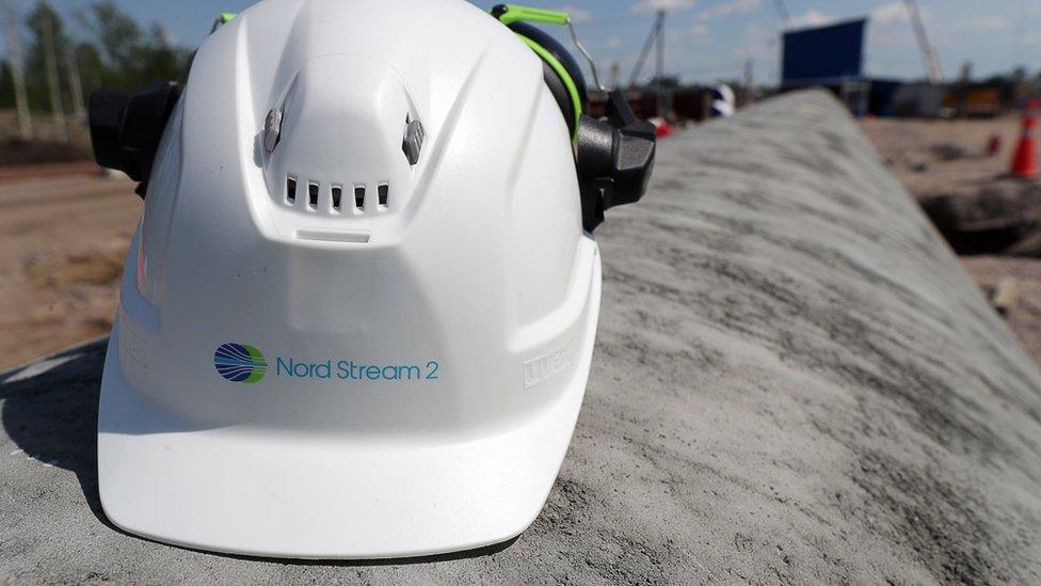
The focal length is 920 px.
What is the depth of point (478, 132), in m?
0.40
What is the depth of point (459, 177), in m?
0.39
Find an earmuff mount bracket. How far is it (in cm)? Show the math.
Pixel: (612, 159)
Endpoints: (592, 231), (624, 95)
Size in pixels = √((624 - 592)² + (231 - 95)²) = 140 px
True size ≈ 7.3 cm
Distance = focal length · true size / size in pixels = 920 · 7.3 / 140 = 48.0 cm
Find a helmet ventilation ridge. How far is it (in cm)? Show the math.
Pixel: (337, 196)
Endpoints: (286, 193), (389, 199)
Size in pixels = √((389 - 286)² + (199 - 193)²) = 103 px
True size ≈ 4.3 cm
Distance = focal length · true size / size in pixels = 920 · 4.3 / 103 = 38.4 cm
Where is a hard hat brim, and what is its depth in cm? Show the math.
Pixel: (324, 480)
Endpoints: (98, 480), (555, 476)
Size in pixels = √((555 - 98)² + (480 - 476)²) = 457 px
True size ≈ 19.1 cm
Distance = focal length · true size / size in pixels = 920 · 19.1 / 457 = 38.5 cm
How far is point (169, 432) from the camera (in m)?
0.40
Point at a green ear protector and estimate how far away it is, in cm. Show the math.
Pixel: (563, 77)
Endpoints: (94, 120), (653, 128)
Size in pixels = √((653 - 94)² + (128 - 120)²) = 559 px
True size ≈ 29.3 cm
Distance = focal length · true size / size in pixels = 920 · 29.3 / 559 = 48.2 cm
